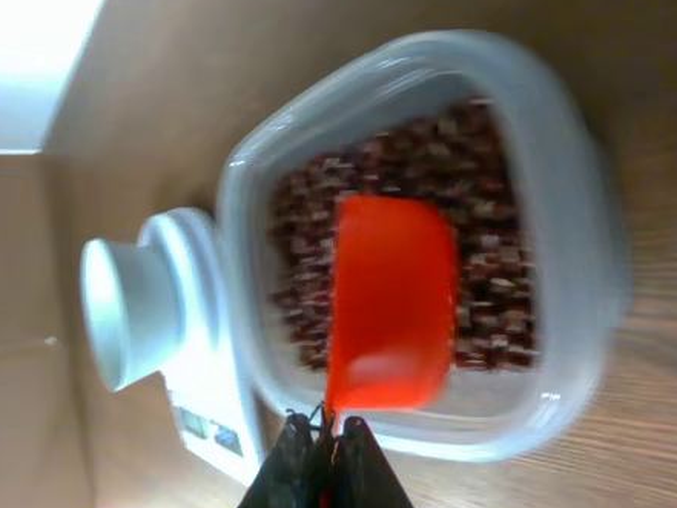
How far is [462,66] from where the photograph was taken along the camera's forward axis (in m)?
0.117

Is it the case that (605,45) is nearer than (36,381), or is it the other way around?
(605,45)

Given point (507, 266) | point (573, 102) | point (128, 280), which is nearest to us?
point (507, 266)

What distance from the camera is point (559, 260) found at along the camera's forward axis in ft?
0.347

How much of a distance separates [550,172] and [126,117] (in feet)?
1.849

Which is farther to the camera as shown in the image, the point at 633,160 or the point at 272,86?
the point at 272,86

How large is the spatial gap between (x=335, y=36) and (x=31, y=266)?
1039mm

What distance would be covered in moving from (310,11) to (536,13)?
5.68 inches

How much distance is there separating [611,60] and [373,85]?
81mm

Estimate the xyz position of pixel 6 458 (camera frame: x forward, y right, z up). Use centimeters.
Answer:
(99.4, -67.4, -41.5)

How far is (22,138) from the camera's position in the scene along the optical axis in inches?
39.72

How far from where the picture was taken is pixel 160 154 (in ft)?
1.630

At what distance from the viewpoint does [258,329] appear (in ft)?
0.735

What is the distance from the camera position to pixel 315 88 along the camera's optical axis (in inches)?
6.51

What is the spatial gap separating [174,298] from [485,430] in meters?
0.293

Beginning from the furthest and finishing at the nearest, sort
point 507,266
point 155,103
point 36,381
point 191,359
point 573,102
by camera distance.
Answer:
point 36,381 > point 155,103 > point 191,359 > point 573,102 > point 507,266

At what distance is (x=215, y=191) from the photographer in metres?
0.403

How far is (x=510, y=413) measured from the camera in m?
0.127

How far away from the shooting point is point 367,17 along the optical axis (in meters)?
0.248

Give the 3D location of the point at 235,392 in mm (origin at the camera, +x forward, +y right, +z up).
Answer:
(363, -75, -101)

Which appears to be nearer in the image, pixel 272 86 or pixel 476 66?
pixel 476 66

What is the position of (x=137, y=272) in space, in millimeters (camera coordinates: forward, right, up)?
(363, -147, -14)

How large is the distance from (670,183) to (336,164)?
0.111 m
